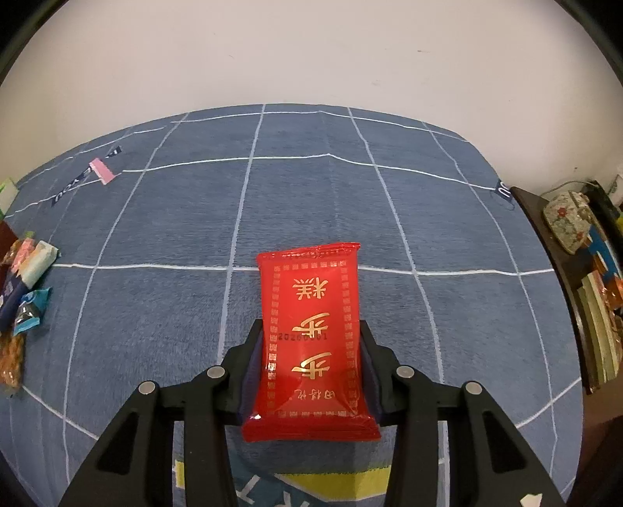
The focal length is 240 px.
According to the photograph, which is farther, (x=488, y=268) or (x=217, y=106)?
(x=217, y=106)

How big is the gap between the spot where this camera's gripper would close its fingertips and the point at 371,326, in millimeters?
34

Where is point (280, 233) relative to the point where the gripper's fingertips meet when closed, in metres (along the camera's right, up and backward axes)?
(-0.022, 0.059, -0.035)

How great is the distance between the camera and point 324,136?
9.66 inches

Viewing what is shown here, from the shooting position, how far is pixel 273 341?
105mm

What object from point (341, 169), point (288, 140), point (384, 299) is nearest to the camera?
point (384, 299)

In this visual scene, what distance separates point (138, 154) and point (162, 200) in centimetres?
13.0

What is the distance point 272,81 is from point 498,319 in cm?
39.2

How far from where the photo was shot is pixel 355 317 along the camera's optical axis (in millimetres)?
108

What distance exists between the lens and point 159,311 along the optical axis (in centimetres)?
12.6

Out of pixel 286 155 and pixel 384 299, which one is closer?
pixel 384 299

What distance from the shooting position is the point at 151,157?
21.7cm

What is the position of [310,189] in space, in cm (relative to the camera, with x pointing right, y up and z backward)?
(0.0, 6.2, -19.2)

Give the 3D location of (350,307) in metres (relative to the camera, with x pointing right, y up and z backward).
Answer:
(0.019, -0.020, -0.111)

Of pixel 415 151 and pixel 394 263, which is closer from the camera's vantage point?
pixel 394 263

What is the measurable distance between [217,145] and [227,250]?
5.93 inches

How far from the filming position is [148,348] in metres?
0.112

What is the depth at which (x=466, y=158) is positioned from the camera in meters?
0.265

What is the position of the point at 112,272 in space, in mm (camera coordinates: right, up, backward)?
(-150, -5, -136)

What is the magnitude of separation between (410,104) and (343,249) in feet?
1.084

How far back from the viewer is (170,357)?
0.366ft

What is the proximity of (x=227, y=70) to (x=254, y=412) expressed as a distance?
39.6 cm

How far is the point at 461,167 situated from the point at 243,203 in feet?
0.886

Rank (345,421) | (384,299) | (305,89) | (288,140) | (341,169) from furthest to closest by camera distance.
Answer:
(305,89) → (288,140) → (341,169) → (384,299) → (345,421)

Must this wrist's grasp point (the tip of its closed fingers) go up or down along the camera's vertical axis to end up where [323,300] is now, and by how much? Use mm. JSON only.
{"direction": "up", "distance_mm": 20}

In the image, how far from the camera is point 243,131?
0.247 metres

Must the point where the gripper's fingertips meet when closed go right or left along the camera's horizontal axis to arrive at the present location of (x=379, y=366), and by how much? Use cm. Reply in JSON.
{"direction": "right", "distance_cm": 2.4}
